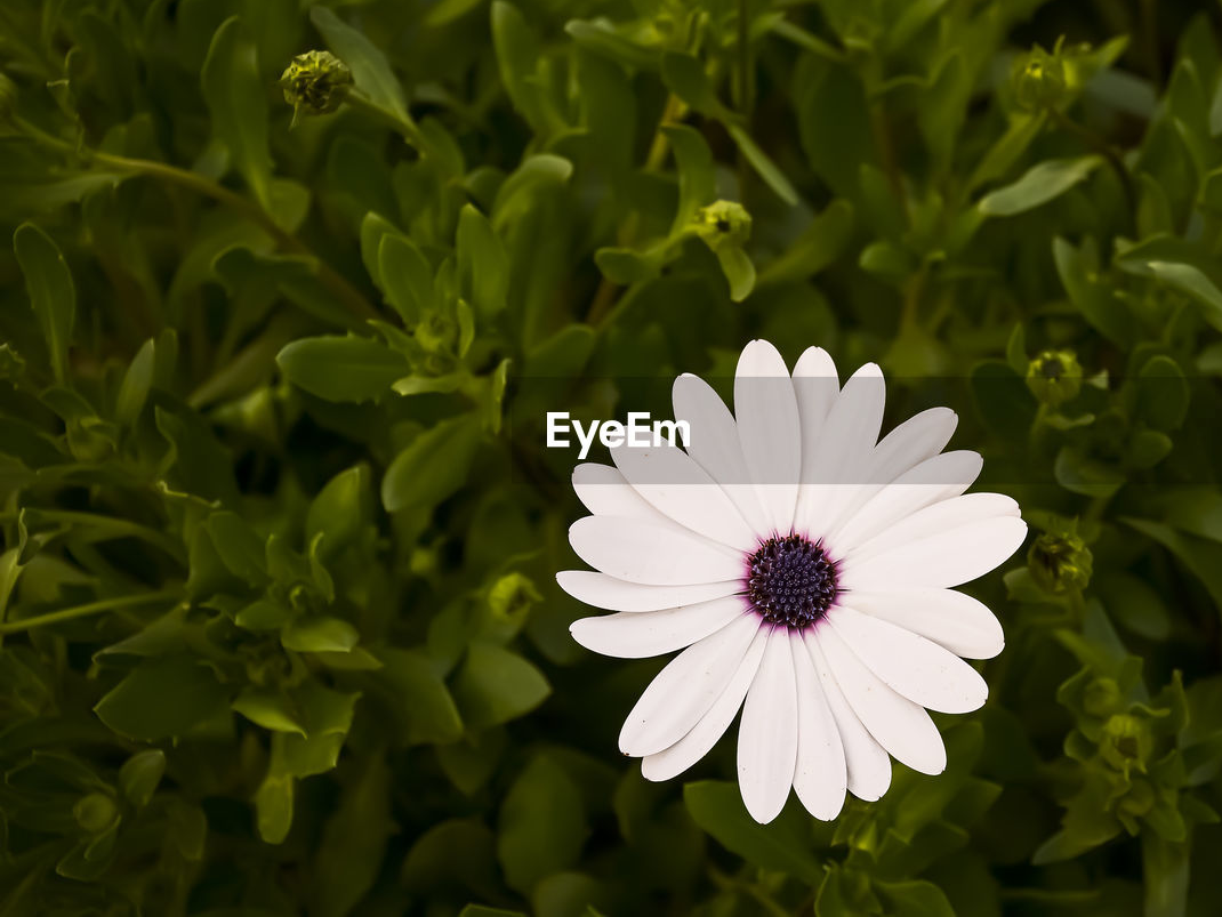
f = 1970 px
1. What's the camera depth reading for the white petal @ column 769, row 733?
24.4 centimetres, roughly.
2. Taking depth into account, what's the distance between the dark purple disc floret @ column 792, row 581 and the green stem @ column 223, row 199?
The distance is about 10.9 centimetres.
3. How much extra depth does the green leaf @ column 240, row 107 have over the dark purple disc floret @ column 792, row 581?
5.0 centimetres.
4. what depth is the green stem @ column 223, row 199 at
The camera is 29.7 centimetres from the green stem @ column 223, row 199.
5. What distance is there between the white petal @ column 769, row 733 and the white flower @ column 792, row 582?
Approximately 2.1 centimetres.
